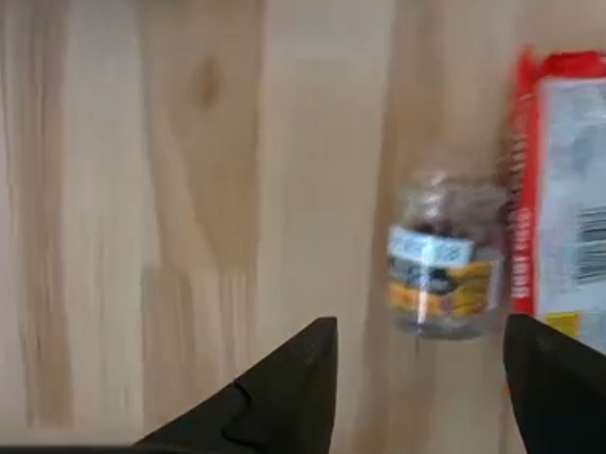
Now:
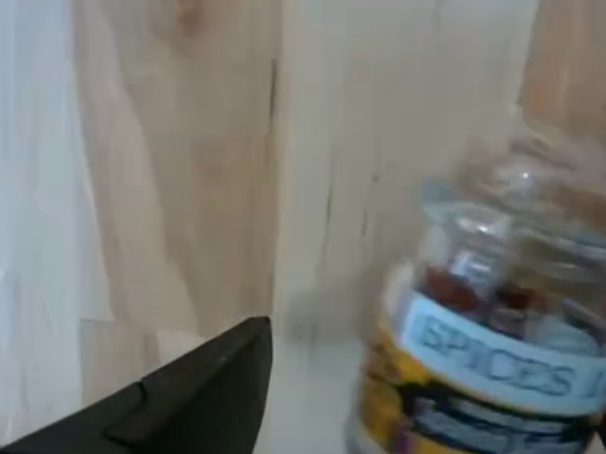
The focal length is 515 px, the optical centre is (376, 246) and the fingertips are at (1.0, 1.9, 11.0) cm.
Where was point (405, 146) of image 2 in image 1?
[329, 157]
